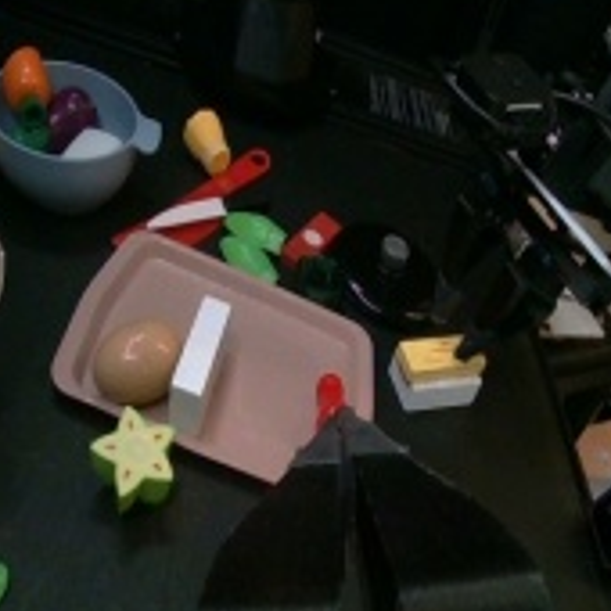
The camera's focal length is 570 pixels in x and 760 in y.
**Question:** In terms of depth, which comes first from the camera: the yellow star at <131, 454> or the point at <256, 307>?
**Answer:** The yellow star at <131, 454> is the nearer one.

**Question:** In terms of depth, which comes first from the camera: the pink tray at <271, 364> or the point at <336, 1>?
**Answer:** The pink tray at <271, 364> is the nearer one.

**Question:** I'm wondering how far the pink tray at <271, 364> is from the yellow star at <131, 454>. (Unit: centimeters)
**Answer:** Around 14.0 cm.

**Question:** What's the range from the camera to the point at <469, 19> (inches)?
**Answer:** I'd say 33.7 in.

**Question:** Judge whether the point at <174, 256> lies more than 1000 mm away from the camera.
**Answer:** no

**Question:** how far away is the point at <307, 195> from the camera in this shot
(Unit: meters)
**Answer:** I'd say 0.617 m.

